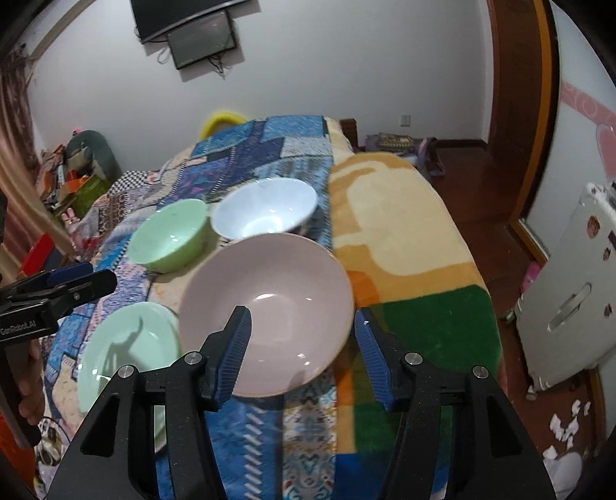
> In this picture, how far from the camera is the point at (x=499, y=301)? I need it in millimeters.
~756 millimeters
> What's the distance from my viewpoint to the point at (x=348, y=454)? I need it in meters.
~0.138 meters
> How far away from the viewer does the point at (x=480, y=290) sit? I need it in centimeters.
~18.6 centimeters
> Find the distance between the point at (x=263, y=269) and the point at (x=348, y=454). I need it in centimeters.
~19.7 centimeters
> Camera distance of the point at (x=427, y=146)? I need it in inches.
~45.6 inches
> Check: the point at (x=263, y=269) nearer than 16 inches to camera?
yes
